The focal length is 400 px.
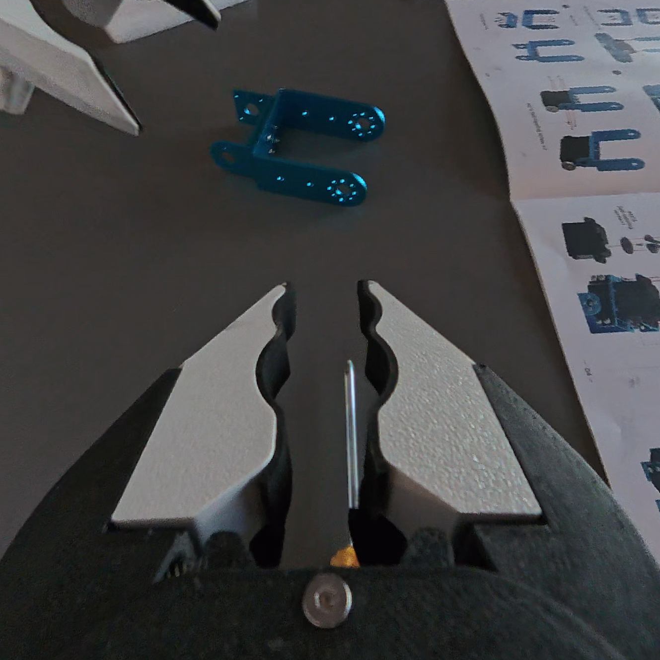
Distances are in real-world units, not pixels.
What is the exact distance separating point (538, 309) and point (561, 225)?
56 mm

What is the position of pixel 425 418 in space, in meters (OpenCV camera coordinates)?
(0.020, 0.018, 0.081)

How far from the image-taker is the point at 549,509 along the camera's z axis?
0.065 meters

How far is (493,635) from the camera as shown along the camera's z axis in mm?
48

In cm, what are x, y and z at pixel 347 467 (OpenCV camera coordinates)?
(0.8, 5.8, 17.1)

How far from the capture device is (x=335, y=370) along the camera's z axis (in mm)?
189

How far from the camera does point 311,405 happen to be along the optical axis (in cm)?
18.2

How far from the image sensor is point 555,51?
279mm

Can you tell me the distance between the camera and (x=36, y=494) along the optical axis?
0.166 meters

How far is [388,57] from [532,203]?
15.3 cm

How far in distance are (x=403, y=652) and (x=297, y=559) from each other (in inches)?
4.90

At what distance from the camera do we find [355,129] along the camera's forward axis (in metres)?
0.242

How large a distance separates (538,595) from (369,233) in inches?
7.52

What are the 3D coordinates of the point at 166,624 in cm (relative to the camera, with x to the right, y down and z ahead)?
(-2.0, 3.5, 4.9)

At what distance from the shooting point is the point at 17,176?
0.234 meters

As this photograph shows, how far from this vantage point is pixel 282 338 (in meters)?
0.108

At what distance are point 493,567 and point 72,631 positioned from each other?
0.185ft
